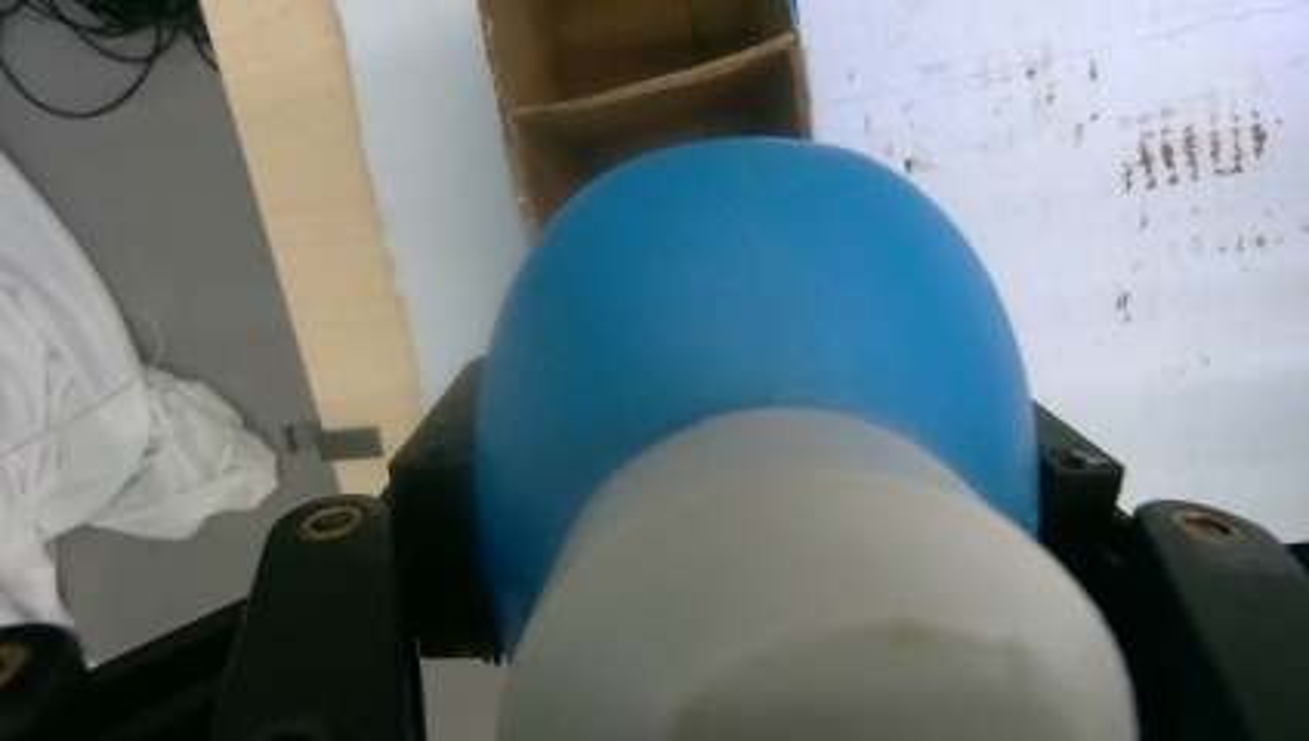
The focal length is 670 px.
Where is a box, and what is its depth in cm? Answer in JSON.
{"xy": [671, 97], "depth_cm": 23.8}
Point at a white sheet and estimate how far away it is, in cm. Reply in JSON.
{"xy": [134, 455], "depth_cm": 114.5}
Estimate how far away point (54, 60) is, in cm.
107.0
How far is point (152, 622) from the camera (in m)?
1.29
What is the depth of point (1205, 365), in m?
0.38
